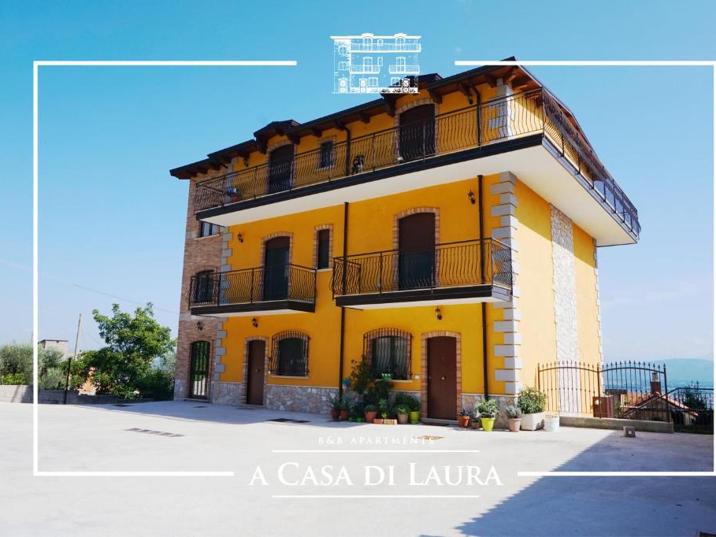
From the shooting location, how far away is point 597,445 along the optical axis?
28.1 feet

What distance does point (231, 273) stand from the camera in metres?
16.5

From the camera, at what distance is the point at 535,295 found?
1220 centimetres

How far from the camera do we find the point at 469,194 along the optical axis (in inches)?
469

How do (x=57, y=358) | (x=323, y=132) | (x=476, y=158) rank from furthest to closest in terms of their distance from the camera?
(x=57, y=358) > (x=323, y=132) > (x=476, y=158)

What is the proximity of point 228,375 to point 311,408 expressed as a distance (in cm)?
381

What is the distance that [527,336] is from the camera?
37.8ft

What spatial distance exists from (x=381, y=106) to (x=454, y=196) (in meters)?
3.43

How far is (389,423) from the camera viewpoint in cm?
1165

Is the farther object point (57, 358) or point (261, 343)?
point (57, 358)

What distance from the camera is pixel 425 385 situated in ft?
39.6

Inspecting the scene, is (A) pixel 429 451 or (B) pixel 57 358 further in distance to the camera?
(B) pixel 57 358

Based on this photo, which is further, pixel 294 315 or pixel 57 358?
pixel 57 358

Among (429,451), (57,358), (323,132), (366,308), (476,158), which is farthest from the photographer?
(57,358)

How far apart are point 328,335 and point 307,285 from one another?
1.66 metres

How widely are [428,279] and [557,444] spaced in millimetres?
4870

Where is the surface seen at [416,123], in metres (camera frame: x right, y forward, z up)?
(1.51, 13.03, 3.75)

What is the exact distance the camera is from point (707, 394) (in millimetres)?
11891

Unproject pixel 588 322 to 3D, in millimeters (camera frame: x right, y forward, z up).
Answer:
(7326, 15892, -1717)

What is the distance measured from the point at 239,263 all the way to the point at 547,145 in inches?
413

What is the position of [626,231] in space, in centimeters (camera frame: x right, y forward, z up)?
(872, 1616, 122)

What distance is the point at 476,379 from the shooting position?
443 inches

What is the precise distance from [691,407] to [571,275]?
15.0ft
